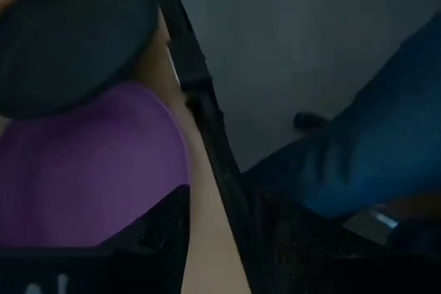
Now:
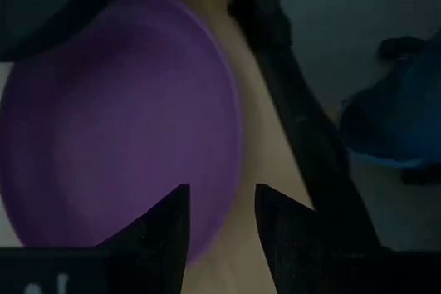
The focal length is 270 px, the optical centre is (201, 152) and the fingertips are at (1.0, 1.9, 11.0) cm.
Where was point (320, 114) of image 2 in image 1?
[239, 174]
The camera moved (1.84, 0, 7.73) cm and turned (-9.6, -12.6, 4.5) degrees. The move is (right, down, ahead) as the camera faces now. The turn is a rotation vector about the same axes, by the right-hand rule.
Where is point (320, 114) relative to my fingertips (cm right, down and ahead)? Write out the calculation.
Match in image 1: (239, 174)
Lens distortion: small, but the shift is too small to rely on once the turn is undone
Depth by eye: about 15.2 cm
Right of the camera = (x - centre x) * depth / focal length = (320 - 201) * 15.2 / 270 = 6.7 cm
Down from the camera = (y - centre y) * depth / focal length = (114 - 152) * 15.2 / 270 = -2.1 cm
Offset = (right, down, depth) - fingertips = (6.7, -2.1, 15.2) - (1.0, 1.9, 11.0) = (5.7, -4.0, 4.2) cm
Would closing now pinch that exact spot? no
